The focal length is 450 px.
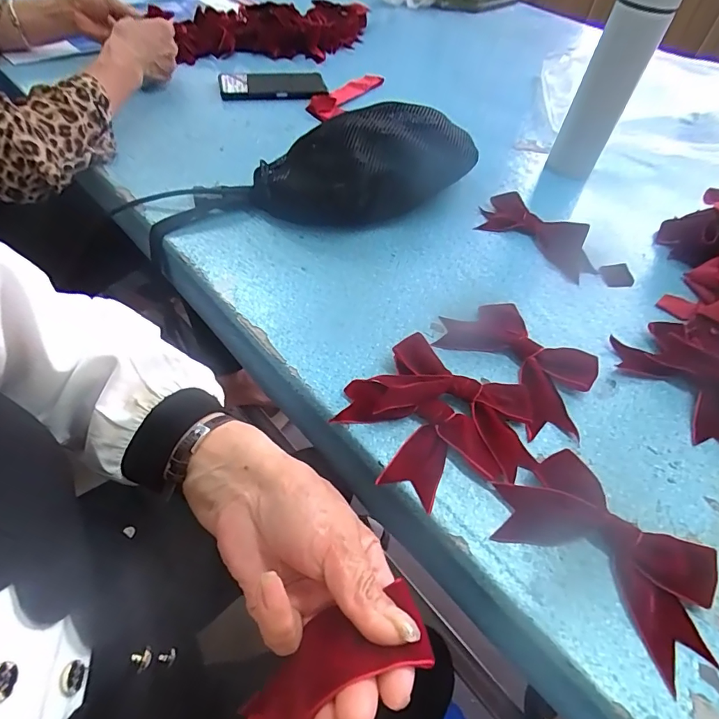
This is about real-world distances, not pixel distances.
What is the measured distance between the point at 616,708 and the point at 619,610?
2.07 inches

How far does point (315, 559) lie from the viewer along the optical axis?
21.1 centimetres

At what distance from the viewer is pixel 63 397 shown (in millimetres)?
285

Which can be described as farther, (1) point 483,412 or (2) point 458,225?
(2) point 458,225

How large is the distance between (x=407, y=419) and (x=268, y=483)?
0.497ft

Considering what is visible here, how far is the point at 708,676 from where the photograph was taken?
0.870 feet

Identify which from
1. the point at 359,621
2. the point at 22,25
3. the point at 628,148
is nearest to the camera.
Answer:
the point at 359,621

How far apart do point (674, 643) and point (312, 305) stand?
1.189 feet

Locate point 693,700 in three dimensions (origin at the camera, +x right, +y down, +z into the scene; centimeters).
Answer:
(19.2, 19.6, 25.7)

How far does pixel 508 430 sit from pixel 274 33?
0.832 meters

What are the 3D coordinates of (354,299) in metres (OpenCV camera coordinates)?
(-0.005, -0.058, 0.435)

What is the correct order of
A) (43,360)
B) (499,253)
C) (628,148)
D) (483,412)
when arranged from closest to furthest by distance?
(43,360)
(483,412)
(499,253)
(628,148)

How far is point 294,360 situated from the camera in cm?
38.4

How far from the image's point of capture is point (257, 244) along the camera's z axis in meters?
0.474

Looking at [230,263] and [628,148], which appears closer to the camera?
[230,263]

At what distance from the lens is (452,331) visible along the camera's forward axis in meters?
0.418

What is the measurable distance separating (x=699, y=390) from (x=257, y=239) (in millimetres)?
444

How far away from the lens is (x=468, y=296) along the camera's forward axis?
0.451 m

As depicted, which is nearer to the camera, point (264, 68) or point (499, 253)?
point (499, 253)

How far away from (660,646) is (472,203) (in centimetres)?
46.4

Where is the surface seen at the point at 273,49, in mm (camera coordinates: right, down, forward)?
(-156, -562, 810)

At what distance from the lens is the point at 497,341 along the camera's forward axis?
40.4 cm

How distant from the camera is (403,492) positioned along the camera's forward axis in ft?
1.057
